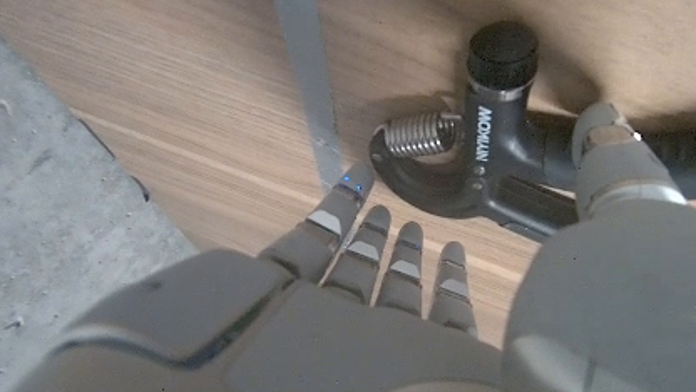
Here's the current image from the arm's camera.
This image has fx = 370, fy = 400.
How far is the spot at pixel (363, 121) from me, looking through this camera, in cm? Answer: 19.7 cm.
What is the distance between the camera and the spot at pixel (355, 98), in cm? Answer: 18.6 cm.
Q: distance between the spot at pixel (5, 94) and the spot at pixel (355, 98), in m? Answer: 0.258 m.
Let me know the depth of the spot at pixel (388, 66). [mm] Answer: 163 mm.
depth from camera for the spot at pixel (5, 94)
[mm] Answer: 308 mm.
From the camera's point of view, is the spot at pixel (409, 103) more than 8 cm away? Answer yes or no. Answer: Yes.
